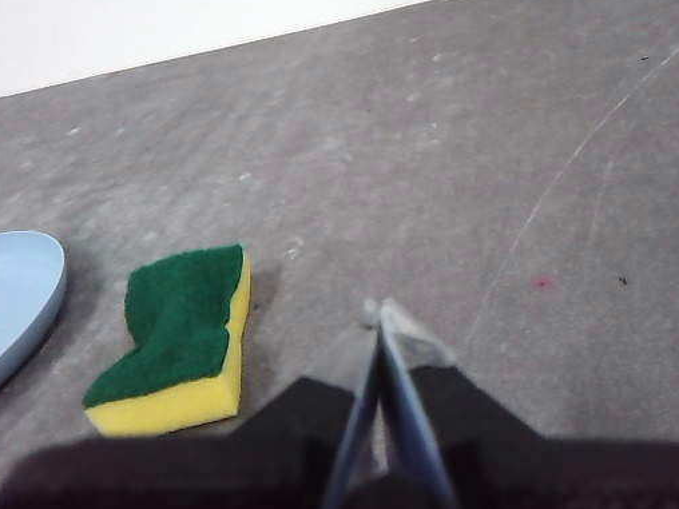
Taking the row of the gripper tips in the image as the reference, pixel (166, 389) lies below it.
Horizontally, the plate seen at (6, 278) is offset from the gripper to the left.
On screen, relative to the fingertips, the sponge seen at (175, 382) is lower.
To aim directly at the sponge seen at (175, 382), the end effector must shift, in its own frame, down.
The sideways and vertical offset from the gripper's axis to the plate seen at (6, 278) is 26.5 cm to the left and 13.3 cm down.
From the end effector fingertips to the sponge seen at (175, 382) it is 16.7 cm.
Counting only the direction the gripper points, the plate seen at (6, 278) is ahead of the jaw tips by 26.7 cm.
